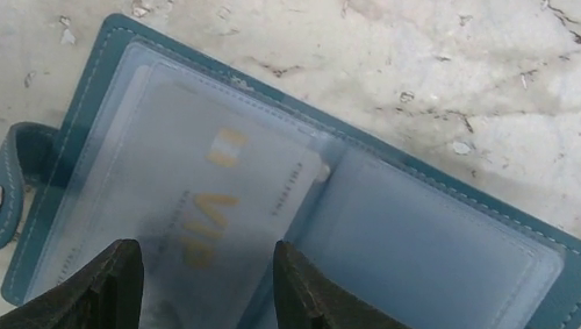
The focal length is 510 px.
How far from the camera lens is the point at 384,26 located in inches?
6.11

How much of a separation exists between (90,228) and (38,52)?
5.8 cm

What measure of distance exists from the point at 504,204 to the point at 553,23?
54 millimetres

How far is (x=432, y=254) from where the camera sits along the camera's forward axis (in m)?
0.148

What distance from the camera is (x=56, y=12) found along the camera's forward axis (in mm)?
149

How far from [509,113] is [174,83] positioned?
101mm

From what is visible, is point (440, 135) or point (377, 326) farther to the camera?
point (440, 135)

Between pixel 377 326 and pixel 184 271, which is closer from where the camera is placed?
pixel 377 326

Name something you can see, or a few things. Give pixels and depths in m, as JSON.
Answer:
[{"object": "desk", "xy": [543, 47], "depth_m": 0.159}]

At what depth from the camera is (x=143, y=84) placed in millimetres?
149

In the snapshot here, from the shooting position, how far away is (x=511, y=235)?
0.501ft

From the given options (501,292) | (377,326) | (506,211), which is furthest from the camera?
(506,211)

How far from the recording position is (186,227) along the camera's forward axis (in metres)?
0.154

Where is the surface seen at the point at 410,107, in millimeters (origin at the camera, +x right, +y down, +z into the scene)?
(36, -17, 160)

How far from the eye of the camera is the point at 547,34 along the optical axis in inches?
6.23

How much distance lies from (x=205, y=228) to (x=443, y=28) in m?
0.092

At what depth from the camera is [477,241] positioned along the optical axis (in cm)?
14.7

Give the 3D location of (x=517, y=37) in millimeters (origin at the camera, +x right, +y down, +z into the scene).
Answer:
(65, -37, 158)
